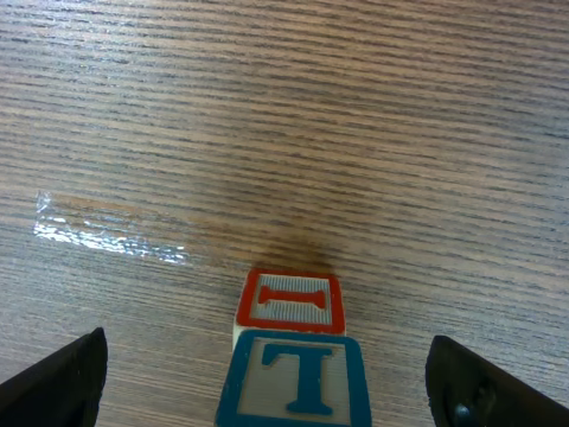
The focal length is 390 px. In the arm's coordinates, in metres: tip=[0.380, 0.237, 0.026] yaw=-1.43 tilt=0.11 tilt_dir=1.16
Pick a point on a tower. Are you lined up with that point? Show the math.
Tower: at (294, 355)
Going straight down, the gripper lands at: (265, 353)
Error right in the image ≈ 0.006 m
Error up in the image ≈ 0.002 m
Image right, in the arm's axes = (cos(yaw), sin(yaw)) = (cos(-1.43), sin(-1.43)) = (0.140, -0.990)
Image up, in the arm's axes = (-sin(yaw), cos(yaw)) = (0.990, 0.140)
Move = error right × image right + error up × image up = 0.006 × (0.140, -0.990) + 0.002 × (0.990, 0.140) = (0.003, -0.006) m
Target = tip + move = (0.380, 0.237) + (0.003, -0.006) = (0.383, 0.231) m
Distance to move = √(0.003² + (-0.006)²) = 0.007 m
Lined up (within 0.02 m)? 0.007 < 0.02, so yes
